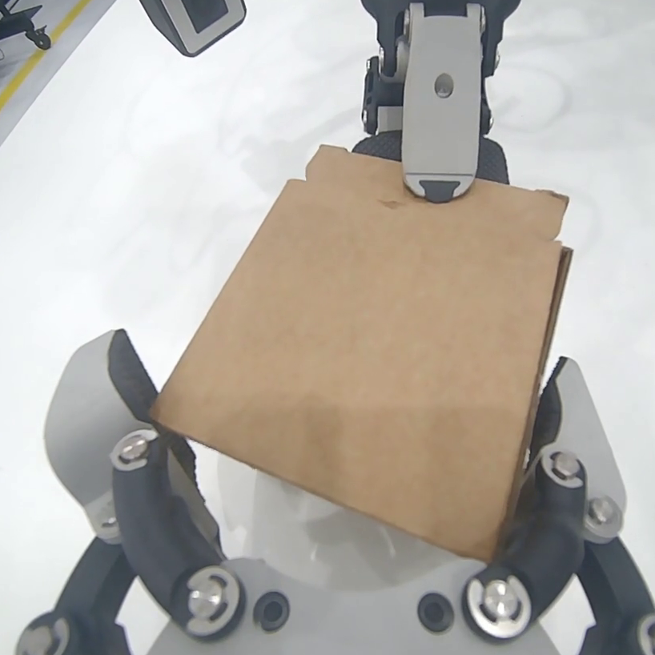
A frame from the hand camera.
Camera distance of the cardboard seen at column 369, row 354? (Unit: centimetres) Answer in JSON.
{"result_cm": 9.4}
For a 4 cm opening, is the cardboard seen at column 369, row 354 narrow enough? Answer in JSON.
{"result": false}
